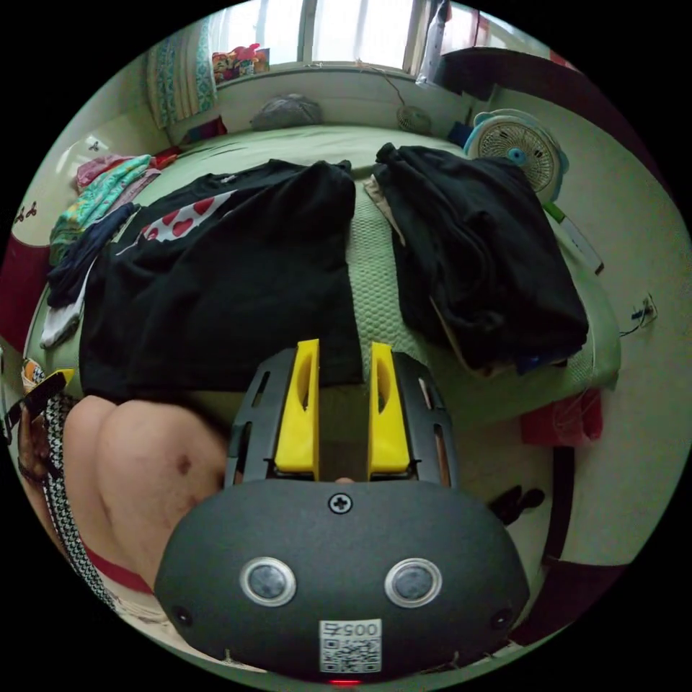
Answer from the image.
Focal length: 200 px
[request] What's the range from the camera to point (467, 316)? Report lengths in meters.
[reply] 0.12 m
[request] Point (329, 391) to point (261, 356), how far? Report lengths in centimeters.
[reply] 7 cm
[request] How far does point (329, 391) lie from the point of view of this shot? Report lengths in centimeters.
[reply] 17 cm
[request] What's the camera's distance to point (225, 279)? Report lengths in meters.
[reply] 0.20 m
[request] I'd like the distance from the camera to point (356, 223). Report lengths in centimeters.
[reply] 25 cm
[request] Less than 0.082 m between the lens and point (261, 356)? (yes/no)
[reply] no
